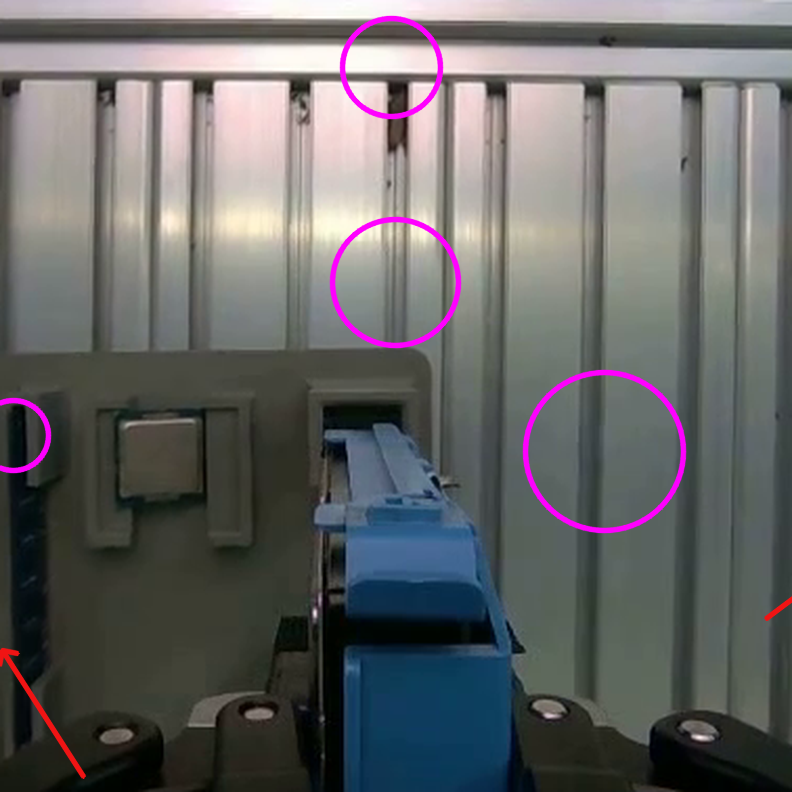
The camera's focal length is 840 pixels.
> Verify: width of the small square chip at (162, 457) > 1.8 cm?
yep
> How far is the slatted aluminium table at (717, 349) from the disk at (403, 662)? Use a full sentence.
The estimated distance from the disk at (403, 662) to the slatted aluminium table at (717, 349) is 27.6 cm.
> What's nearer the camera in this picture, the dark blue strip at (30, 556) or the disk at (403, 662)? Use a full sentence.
In the comparison between the dark blue strip at (30, 556) and the disk at (403, 662), the closer to the camera is the disk.
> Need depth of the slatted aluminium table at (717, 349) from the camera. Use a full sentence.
The depth of the slatted aluminium table at (717, 349) is 33.8 cm.
